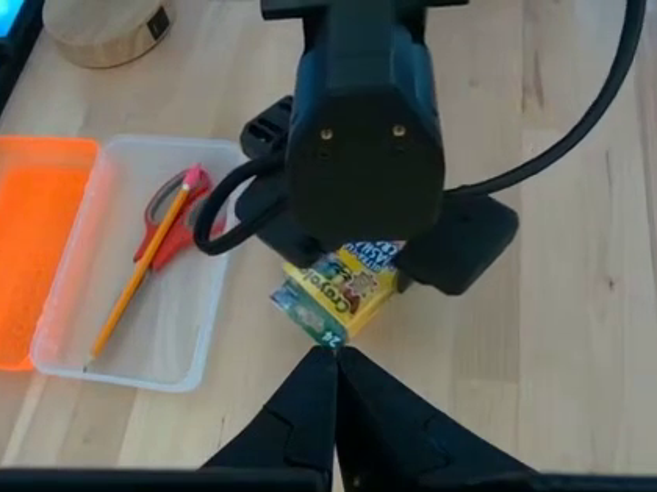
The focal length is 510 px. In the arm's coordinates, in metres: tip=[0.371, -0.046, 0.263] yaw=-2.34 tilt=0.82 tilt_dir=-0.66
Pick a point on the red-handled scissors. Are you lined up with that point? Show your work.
Red-handled scissors: at (177, 242)
Spot straight below the gripper: (349, 486)
Offset right in the image ~ -0.135 m
Offset up in the image ~ 0.195 m
Image right, in the arm's axes = (cos(yaw), sin(yaw)) = (cos(-2.34), sin(-2.34)) = (-0.696, -0.718)
Image up, in the arm's axes = (-sin(yaw), cos(yaw)) = (0.718, -0.696)
Move = offset right * image right + offset up * image up = -0.135 * (-0.696, -0.718) + 0.195 * (0.718, -0.696) = (0.234, -0.039) m
Target = tip + move = (0.371, -0.046) + (0.234, -0.039) = (0.605, -0.085) m
Length of the move = sqrt(0.234**2 + (-0.039)**2) = 0.237 m
Lined up (within 0.02 m)? 0.237 >= 0.02, so no
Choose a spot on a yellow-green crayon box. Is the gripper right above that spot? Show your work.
Yellow-green crayon box: at (333, 294)
Spot straight below the gripper: (349, 486)
Offset right in the image ~ -0.004 m
Offset up in the image ~ 0.126 m
Image right, in the arm's axes = (cos(yaw), sin(yaw)) = (cos(-2.34), sin(-2.34)) = (-0.696, -0.718)
Image up, in the arm's axes = (-sin(yaw), cos(yaw)) = (0.718, -0.696)
Move = offset right * image right + offset up * image up = -0.004 * (-0.696, -0.718) + 0.126 * (0.718, -0.696) = (0.093, -0.085) m
Target = tip + move = (0.371, -0.046) + (0.093, -0.085) = (0.464, -0.131) m
Length of the move = sqrt(0.093**2 + (-0.085)**2) = 0.126 m
Lined up (within 0.02 m)? 0.126 >= 0.02, so no
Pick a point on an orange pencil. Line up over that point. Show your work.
Orange pencil: at (191, 180)
Spot straight below the gripper: (349, 486)
Offset right in the image ~ -0.125 m
Offset up in the image ~ 0.254 m
Image right, in the arm's axes = (cos(yaw), sin(yaw)) = (cos(-2.34), sin(-2.34)) = (-0.696, -0.718)
Image up, in the arm's axes = (-sin(yaw), cos(yaw)) = (0.718, -0.696)
Move = offset right * image right + offset up * image up = -0.125 * (-0.696, -0.718) + 0.254 * (0.718, -0.696) = (0.269, -0.087) m
Target = tip + move = (0.371, -0.046) + (0.269, -0.087) = (0.640, -0.133) m
Length of the move = sqrt(0.269**2 + (-0.087)**2) = 0.283 m
Already lined up (within 0.02 m)? 0.283 >= 0.02, so no
